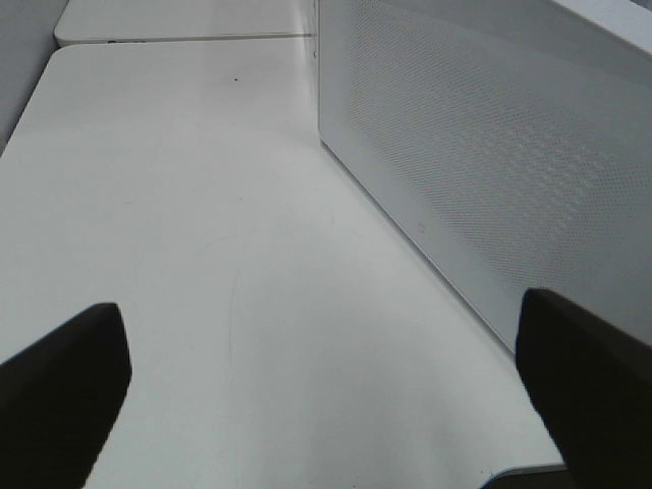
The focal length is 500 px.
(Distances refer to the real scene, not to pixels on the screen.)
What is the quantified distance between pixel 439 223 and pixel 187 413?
239 mm

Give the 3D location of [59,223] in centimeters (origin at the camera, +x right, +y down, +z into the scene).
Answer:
(-24.9, 0.1, 47.7)

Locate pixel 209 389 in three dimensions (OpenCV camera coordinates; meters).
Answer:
(-0.084, 0.123, 0.372)

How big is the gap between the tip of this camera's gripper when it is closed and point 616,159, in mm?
204

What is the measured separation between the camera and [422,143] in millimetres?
387

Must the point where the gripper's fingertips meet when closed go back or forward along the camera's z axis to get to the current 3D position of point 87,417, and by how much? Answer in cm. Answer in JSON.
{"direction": "back", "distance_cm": 1.8}

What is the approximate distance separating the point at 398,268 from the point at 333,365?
10.8 centimetres

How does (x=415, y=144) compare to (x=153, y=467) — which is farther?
(x=415, y=144)

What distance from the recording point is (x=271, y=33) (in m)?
0.704

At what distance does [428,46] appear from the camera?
0.339 meters

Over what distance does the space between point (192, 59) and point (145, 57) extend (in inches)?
2.44

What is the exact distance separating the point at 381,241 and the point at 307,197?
3.55 inches

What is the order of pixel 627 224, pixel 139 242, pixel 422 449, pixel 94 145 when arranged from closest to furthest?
pixel 627 224, pixel 422 449, pixel 139 242, pixel 94 145

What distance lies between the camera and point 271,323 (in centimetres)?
40.8

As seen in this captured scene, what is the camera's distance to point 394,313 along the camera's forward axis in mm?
415

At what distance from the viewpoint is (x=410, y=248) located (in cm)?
46.0

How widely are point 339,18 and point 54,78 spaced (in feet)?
1.332

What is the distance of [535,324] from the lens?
0.371 feet

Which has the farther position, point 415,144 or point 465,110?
point 415,144

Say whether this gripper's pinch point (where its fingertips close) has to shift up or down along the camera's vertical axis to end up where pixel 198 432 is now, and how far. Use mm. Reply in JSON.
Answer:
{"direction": "down", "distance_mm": 115}

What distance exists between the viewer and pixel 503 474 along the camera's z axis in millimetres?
338

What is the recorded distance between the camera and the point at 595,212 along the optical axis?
273mm

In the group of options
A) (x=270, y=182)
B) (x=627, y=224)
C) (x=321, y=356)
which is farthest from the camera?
(x=270, y=182)

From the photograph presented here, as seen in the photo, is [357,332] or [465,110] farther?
[357,332]

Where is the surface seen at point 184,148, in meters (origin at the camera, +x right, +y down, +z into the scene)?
(-0.151, -0.080, 0.548)

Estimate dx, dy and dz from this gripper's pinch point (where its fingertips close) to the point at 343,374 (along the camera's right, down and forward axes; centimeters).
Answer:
(1.5, 8.3, 26.0)

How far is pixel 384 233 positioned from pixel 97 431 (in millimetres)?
379
